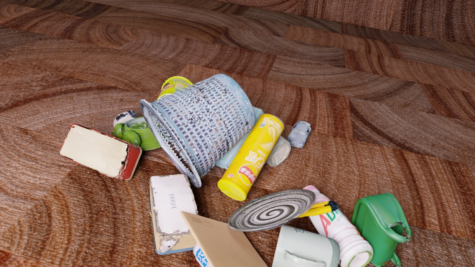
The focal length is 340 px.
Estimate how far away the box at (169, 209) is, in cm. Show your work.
Opposite edges: (169, 174), (178, 252)
Actual size ≈ 15.7 cm
Size in the image = √((178 - 169)² + (252 - 174)²) = 79 px
Distance from the camera = focal length · actual size / size in the image = 340 · 15.7 / 79 = 67.6 cm
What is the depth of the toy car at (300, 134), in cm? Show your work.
Opposite edges: (305, 121), (293, 146)
Actual size ≈ 8.4 cm
Size in the image = √((305 - 293)² + (146 - 121)²) = 28 px
Distance from the camera = focal length · actual size / size in the image = 340 · 8.4 / 28 = 102.0 cm
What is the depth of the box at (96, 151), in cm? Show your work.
Opposite edges: (65, 138), (136, 166)
Actual size ≈ 17.3 cm
Size in the image = √((136 - 65)² + (166 - 138)²) = 76 px
Distance from the camera = focal length · actual size / size in the image = 340 · 17.3 / 76 = 77.4 cm
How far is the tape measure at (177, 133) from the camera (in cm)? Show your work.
Opposite edges: (172, 125), (180, 141)
Actual size ≈ 4.8 cm
Size in the image = √((180 - 172)² + (141 - 125)²) = 18 px
Distance from the camera = focal length · actual size / size in the image = 340 · 4.8 / 18 = 90.7 cm
